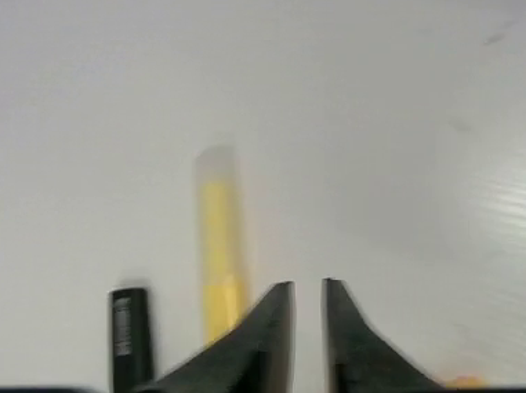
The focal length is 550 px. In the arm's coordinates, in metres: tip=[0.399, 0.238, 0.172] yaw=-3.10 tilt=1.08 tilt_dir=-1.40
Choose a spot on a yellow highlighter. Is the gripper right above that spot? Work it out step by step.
Yellow highlighter: at (224, 273)
Going straight down, the gripper lands at: (386, 310)
Gap right in the image ≈ -0.084 m
Gap up in the image ≈ 0.021 m
Image right, in the arm's axes = (cos(yaw), sin(yaw)) = (cos(-3.10), sin(-3.10)) = (-0.999, -0.042)
Image up, in the arm's axes = (-sin(yaw), cos(yaw)) = (0.042, -0.999)
Move = gap right * image right + gap up * image up = -0.084 * (-0.999, -0.042) + 0.021 * (0.042, -0.999) = (0.085, -0.017) m
Goal = tip + move = (0.399, 0.238) + (0.085, -0.017) = (0.484, 0.221) m
Distance to move = sqrt(0.085^2 + (-0.017)^2) = 0.087 m
Lined up (within 0.02 m)? 0.087 >= 0.02, so no
